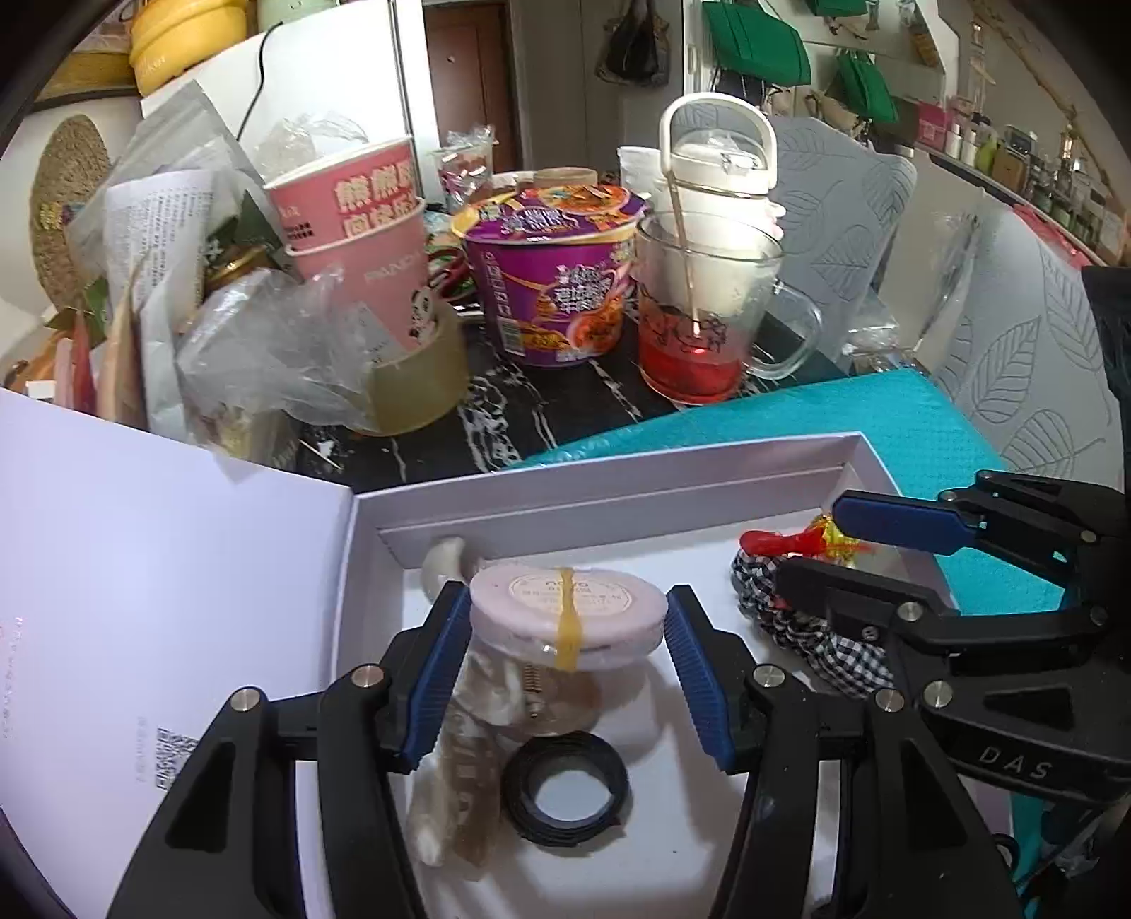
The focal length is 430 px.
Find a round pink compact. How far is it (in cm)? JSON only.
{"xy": [516, 601], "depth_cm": 10.9}
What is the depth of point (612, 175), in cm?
207.8
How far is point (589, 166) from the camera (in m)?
2.310
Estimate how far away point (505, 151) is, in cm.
282.2
